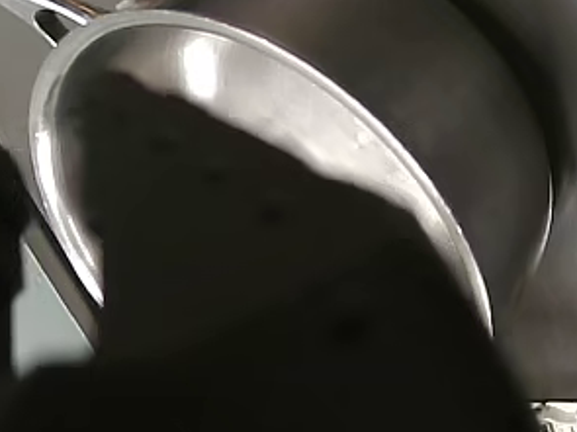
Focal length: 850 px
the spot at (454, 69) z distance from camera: 27 cm
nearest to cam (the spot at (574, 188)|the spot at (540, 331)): the spot at (574, 188)
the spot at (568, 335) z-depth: 38 cm
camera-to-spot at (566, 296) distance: 37 cm
